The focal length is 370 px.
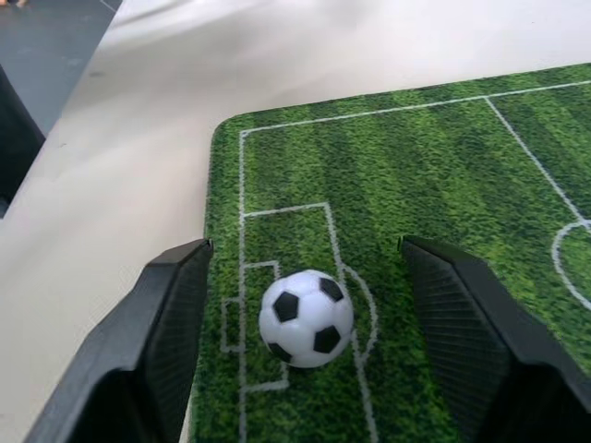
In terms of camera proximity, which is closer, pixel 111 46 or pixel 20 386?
pixel 20 386

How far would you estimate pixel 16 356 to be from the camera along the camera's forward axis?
0.359 ft

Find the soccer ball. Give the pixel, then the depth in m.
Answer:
(305, 318), 0.086 m

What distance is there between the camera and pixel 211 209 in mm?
133

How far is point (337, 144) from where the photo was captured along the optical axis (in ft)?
0.474

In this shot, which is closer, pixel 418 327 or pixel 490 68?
pixel 418 327

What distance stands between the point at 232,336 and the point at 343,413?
0.035 m

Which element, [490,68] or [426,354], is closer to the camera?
[426,354]

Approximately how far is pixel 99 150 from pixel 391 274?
0.143m

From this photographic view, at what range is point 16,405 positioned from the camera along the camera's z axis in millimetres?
100

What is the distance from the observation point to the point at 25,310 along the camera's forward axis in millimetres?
119

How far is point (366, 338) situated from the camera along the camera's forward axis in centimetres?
9.5

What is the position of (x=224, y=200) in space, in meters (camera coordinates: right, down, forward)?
(-0.024, -0.007, 0.135)

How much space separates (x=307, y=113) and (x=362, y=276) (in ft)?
0.277

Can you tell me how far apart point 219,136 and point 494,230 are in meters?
0.112

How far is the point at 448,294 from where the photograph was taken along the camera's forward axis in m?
0.081

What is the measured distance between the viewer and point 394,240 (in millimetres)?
113

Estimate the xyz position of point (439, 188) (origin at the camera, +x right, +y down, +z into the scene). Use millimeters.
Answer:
(50, -11, 123)
